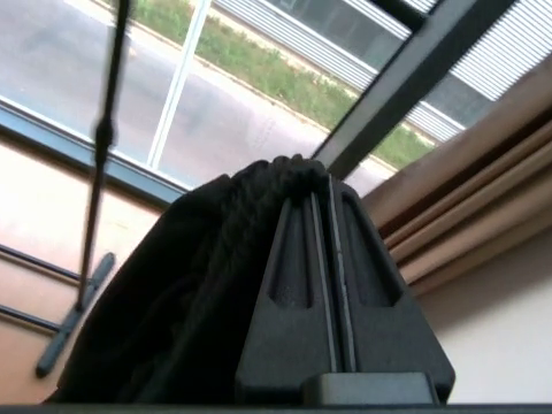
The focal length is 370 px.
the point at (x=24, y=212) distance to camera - 1.21 metres
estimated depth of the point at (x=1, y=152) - 1.27 metres
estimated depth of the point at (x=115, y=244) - 1.29 metres
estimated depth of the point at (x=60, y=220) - 1.25 metres
